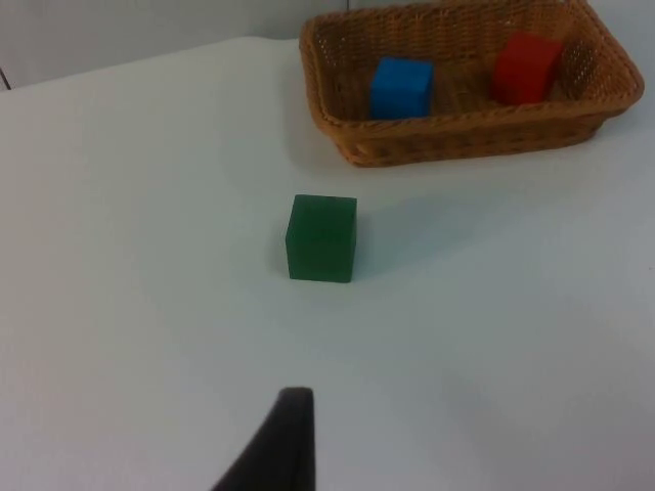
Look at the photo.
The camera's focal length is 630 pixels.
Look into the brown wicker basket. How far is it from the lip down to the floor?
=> Roughly 5.5 centimetres
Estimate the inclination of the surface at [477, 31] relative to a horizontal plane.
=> Roughly 73 degrees
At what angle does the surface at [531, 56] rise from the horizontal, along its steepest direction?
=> Roughly 3 degrees
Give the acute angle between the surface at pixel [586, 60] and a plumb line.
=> Roughly 17 degrees
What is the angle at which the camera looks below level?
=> Roughly 49 degrees
